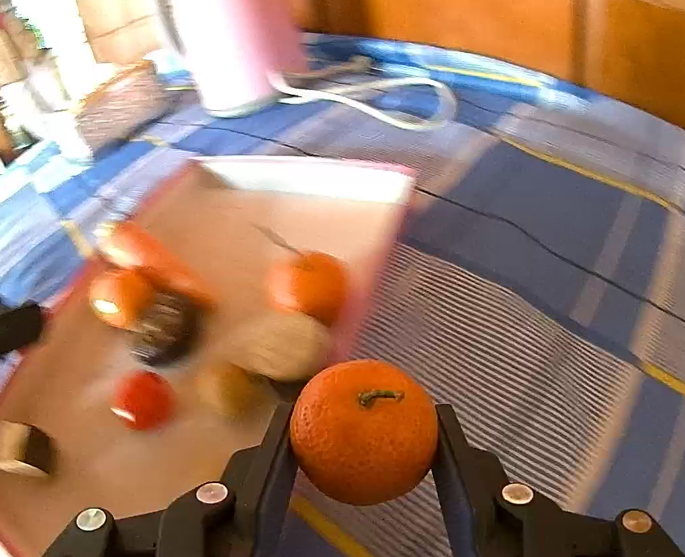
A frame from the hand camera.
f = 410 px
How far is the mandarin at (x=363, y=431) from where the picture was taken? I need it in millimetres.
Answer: 92 millimetres
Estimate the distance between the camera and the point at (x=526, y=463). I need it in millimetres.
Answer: 150 millimetres
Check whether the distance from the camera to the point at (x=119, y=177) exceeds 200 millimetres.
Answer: yes
